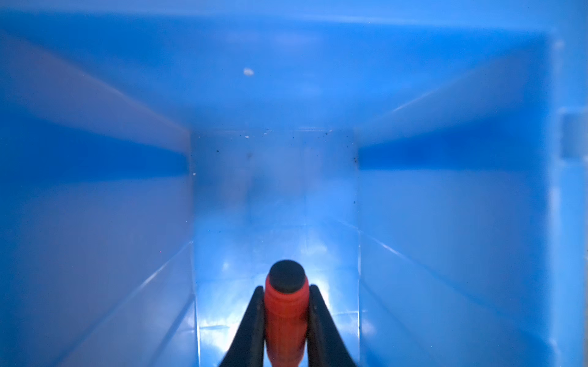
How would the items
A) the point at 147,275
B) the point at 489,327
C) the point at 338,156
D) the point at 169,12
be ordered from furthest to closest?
the point at 338,156
the point at 147,275
the point at 489,327
the point at 169,12

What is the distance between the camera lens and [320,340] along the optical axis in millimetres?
64

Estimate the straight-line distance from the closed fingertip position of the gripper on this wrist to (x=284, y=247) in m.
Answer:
0.065

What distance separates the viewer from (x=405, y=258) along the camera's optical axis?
0.110 metres

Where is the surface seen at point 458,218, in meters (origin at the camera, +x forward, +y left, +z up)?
(0.078, -0.065, -0.014)

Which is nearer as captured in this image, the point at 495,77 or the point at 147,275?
the point at 495,77

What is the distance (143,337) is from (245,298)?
0.076 metres

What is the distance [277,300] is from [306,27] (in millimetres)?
81

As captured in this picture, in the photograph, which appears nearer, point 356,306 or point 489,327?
point 489,327

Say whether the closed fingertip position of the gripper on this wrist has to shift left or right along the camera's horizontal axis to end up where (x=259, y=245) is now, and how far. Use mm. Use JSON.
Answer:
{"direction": "left", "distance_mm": 22}

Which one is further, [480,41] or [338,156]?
[338,156]

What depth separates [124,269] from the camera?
81 millimetres

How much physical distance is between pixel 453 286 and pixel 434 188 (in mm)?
37

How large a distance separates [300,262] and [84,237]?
12.8 cm

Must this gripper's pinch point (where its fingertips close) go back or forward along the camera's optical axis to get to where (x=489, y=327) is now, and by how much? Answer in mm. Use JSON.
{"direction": "back", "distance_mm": 25}

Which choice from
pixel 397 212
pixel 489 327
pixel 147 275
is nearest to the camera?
pixel 489 327

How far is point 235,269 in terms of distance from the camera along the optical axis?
0.512 feet

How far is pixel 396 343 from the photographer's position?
12.0cm

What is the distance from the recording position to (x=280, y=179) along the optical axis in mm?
157

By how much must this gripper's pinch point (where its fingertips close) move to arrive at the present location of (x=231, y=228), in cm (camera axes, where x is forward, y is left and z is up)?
(6.1, 4.2, 1.7)

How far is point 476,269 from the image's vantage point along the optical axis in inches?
2.86

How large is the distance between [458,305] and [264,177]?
0.123m

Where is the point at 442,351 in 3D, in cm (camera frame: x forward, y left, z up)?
(8.9, -6.6, -6.9)

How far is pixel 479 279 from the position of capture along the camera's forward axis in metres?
0.071

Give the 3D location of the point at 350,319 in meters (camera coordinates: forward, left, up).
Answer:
(0.166, -0.050, -0.105)

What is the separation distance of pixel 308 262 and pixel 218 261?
0.069 metres

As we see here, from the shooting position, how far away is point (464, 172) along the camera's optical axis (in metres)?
0.075
